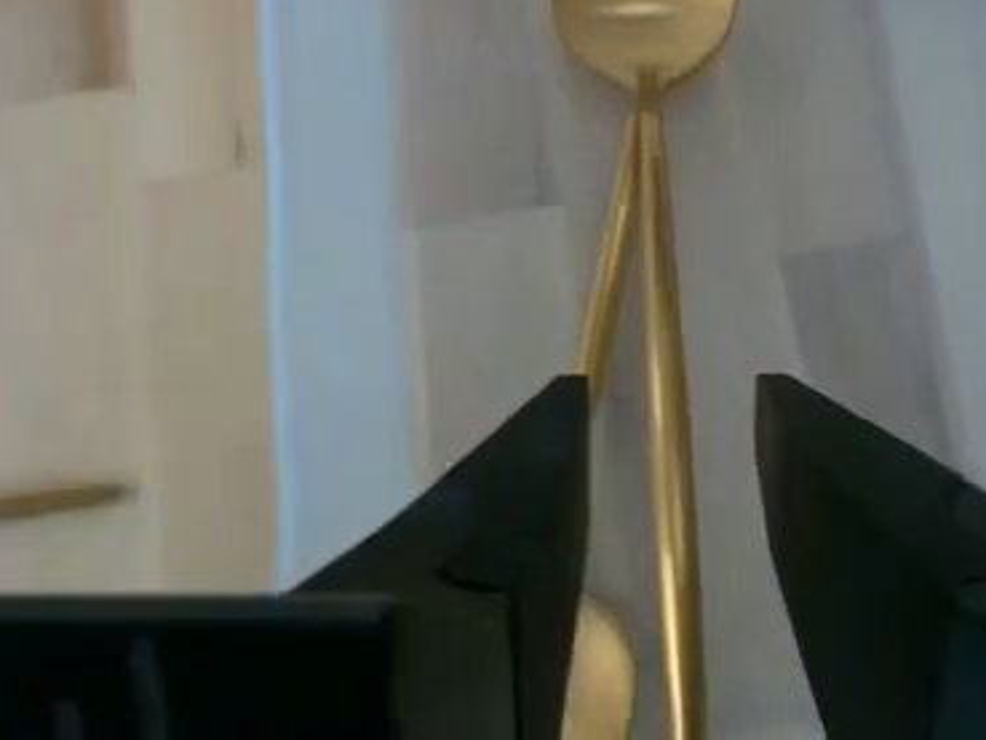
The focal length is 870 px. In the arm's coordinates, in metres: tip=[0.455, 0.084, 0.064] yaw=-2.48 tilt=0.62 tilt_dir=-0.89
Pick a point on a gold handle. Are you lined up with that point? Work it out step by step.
Gold handle: at (664, 313)
Spot straight below the gripper: (659, 451)
Error right in the picture ≈ 0.002 m
Error up in the picture ≈ 0.028 m
Picture right, in the arm's axes = (cos(yaw), sin(yaw)) = (cos(-2.48), sin(-2.48)) = (-0.789, -0.614)
Picture up, in the arm's axes = (-sin(yaw), cos(yaw)) = (0.614, -0.789)
Move = error right × picture right + error up × picture up = 0.002 × (-0.789, -0.614) + 0.028 × (0.614, -0.789) = (0.016, -0.023) m
New position = tip + move = (0.455, 0.084) + (0.016, -0.023) = (0.471, 0.061) m
Length of the move = √(0.016² + (-0.023)²) = 0.028 m
Lined up (within 0.02 m)? 0.028 ≥ 0.02, so no
